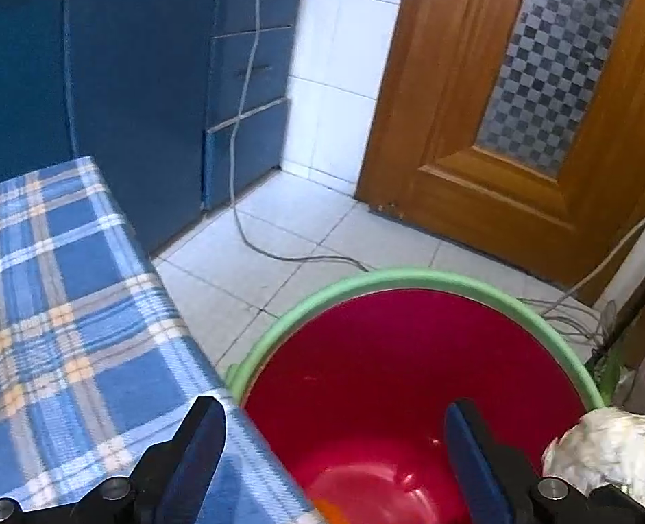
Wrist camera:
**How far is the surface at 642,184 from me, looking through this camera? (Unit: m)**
0.903

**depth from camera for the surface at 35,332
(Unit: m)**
0.181

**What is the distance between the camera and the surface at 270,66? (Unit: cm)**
110.4

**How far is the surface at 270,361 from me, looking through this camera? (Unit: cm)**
24.6

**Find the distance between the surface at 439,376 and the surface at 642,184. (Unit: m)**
1.021

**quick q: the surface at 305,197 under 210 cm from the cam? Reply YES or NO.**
YES

